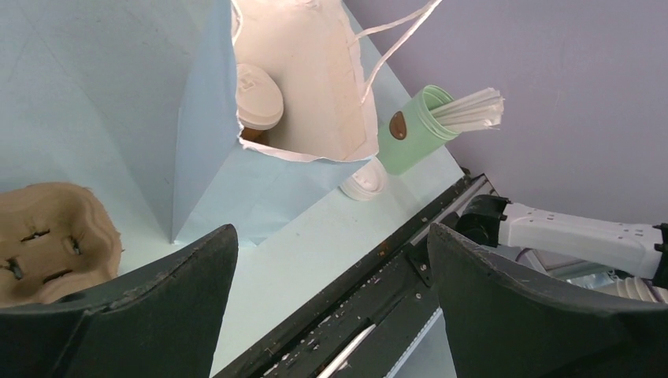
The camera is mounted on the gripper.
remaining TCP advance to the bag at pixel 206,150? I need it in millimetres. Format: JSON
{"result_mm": 136}
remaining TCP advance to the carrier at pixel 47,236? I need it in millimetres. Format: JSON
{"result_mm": 88}
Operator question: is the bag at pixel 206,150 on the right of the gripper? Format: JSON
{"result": false}
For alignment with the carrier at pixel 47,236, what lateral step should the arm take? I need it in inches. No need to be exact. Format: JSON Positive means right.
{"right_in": -11}
